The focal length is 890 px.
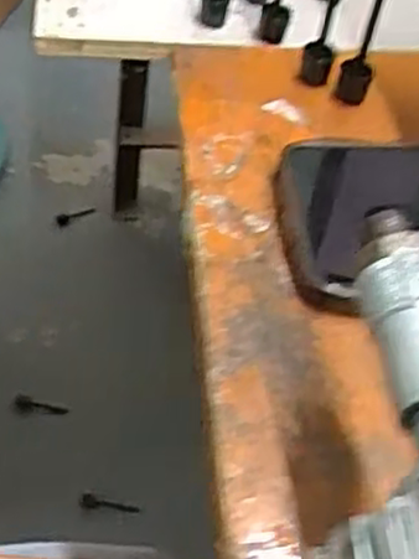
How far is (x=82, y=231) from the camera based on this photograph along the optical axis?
1276 mm

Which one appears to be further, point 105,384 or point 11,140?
point 11,140

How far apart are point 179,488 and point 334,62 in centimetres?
77.0

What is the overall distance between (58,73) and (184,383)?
1.846 ft

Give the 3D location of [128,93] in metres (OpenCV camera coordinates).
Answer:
(-0.109, -0.248, 1.165)

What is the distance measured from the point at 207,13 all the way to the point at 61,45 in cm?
7.2

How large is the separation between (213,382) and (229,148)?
4.36 inches

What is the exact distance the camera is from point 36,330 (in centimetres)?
116.2

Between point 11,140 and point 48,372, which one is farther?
point 11,140

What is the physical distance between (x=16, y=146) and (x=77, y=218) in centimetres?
18.9

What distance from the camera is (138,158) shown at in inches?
49.09

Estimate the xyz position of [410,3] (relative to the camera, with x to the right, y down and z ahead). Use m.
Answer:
(0.110, -0.152, 0.483)

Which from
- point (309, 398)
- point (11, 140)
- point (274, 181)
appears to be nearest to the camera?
point (309, 398)

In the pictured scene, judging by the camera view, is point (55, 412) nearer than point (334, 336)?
No

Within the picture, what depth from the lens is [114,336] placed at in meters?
1.15

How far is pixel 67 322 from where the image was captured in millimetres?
1168

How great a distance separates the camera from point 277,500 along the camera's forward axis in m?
0.27

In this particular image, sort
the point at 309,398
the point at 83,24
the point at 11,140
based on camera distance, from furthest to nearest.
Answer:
the point at 11,140 → the point at 83,24 → the point at 309,398

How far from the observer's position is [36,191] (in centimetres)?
132.1

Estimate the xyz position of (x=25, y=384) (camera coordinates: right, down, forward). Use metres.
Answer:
(-0.229, 0.130, 1.106)

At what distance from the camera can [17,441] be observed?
1087 millimetres

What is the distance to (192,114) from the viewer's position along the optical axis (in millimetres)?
376

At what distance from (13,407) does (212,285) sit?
0.83 m
